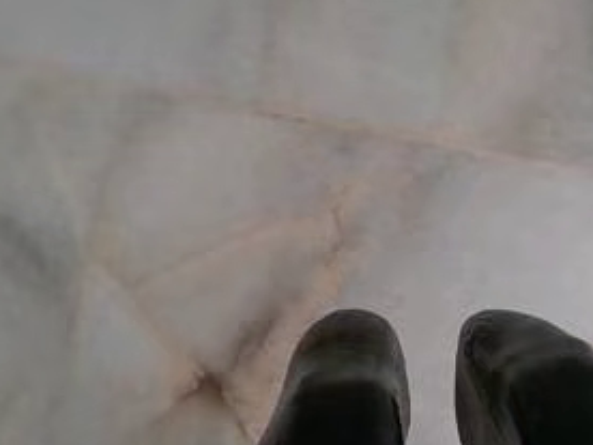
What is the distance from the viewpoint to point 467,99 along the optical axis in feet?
2.221

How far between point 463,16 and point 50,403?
0.451 m

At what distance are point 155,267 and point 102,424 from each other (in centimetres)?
13.1

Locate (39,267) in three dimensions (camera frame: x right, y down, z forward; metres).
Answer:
(-0.210, 0.039, 0.724)

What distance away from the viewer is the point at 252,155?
70.3 cm

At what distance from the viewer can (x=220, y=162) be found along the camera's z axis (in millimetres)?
708

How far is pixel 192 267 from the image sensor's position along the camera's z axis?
696 mm

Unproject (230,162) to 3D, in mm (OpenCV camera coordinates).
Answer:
(-51, -46, 706)

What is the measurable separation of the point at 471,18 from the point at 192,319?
32.4 centimetres

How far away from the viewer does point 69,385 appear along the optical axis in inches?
27.50

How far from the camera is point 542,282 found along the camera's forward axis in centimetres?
64.3

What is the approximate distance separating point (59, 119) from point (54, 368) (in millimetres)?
210

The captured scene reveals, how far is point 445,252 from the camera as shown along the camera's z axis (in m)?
0.660

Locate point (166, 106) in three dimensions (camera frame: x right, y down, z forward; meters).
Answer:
(-0.105, -0.093, 0.728)

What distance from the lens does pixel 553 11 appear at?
0.677 meters

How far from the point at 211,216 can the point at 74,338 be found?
149 millimetres

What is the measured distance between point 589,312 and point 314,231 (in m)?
0.218

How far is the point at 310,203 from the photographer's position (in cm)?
68.6
